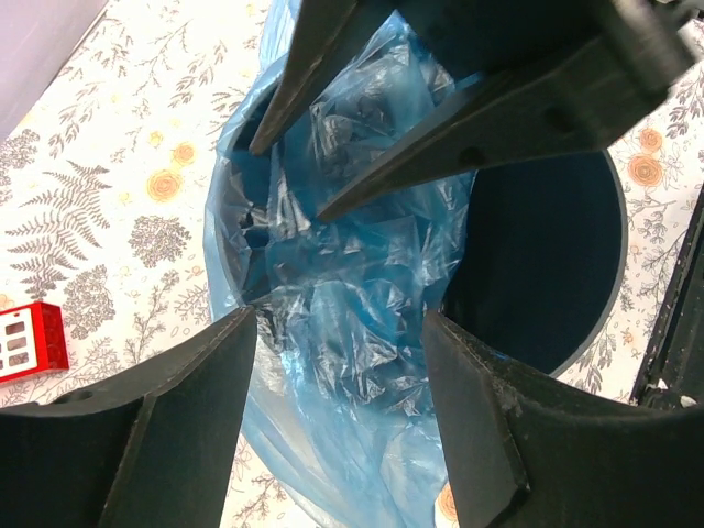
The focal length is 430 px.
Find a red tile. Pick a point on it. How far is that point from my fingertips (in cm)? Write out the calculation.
Where the fingertips would meet: pixel (339, 320), depth ~ 14.9 cm
Red tile: pixel (28, 341), depth ~ 38.1 cm
Ahead = object depth - fingertip depth = 38.1 - 14.9 = 23.2 cm
Right of the fingertips ~ -28.1 cm
Down from the fingertips ~ 4.8 cm
Straight-line distance = sqrt(ahead**2 + right**2 + down**2) = sqrt(23.2**2 + (-28.1)**2 + 4.8**2) = 36.8 cm
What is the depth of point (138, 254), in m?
0.438
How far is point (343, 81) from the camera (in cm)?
21.1
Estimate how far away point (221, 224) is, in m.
0.186
